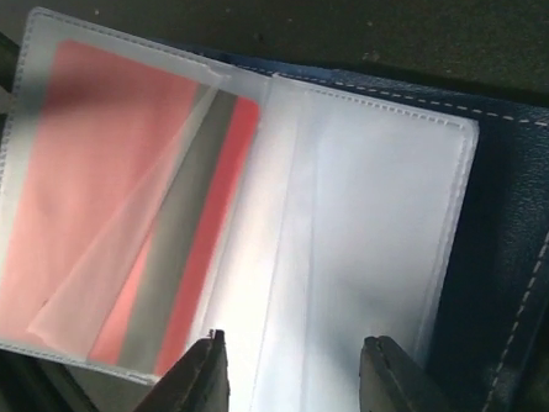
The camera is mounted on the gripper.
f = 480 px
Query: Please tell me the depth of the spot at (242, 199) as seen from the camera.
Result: About 5.2 inches.
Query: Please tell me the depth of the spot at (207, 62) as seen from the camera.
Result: About 5.2 inches.
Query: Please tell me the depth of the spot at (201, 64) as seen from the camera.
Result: About 5.2 inches.
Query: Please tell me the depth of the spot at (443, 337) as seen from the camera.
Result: About 4.0 inches.
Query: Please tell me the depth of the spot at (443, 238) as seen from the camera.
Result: About 3.8 inches.
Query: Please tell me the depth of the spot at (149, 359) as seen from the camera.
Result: About 5.5 inches.
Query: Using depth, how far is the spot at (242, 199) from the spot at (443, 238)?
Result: Approximately 2.2 inches.
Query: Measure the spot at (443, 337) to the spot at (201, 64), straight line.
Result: Just about 3.6 inches.
